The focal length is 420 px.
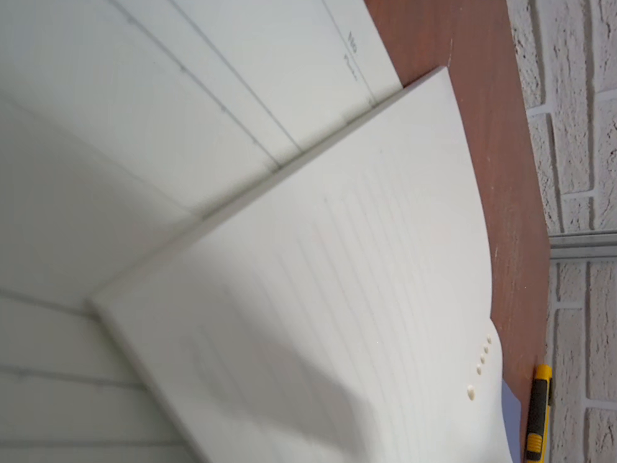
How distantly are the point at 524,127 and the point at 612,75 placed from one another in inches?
4.54

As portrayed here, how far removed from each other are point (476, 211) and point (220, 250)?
21.1 centimetres

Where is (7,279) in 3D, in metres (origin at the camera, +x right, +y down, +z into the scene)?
(-0.039, 0.007, 0.061)

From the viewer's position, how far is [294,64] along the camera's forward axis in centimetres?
11.4

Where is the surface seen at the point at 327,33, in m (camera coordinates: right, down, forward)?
(0.007, -0.053, 0.130)

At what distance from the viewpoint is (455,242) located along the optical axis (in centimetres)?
21.2

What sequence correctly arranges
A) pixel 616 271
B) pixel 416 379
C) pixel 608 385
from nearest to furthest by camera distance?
pixel 416 379 → pixel 608 385 → pixel 616 271

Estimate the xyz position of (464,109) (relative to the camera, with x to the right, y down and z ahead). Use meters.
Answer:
(0.097, -0.069, 0.258)

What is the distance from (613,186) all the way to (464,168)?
47.5cm

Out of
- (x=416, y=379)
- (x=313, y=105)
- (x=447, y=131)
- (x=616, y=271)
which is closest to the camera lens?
(x=313, y=105)

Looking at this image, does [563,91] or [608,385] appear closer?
[563,91]

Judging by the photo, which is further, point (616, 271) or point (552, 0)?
point (616, 271)

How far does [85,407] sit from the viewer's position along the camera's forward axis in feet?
0.219

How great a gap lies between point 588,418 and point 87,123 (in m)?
0.700

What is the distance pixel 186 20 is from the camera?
86 mm

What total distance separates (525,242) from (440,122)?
294mm

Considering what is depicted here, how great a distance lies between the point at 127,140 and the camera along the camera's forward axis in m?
0.075

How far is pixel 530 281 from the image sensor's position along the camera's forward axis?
46.6 centimetres

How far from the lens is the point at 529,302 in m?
0.453

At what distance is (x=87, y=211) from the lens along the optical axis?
0.071 meters

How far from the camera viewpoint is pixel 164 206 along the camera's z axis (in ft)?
0.264

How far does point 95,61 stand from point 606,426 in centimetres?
70.3

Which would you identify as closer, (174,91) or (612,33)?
(174,91)
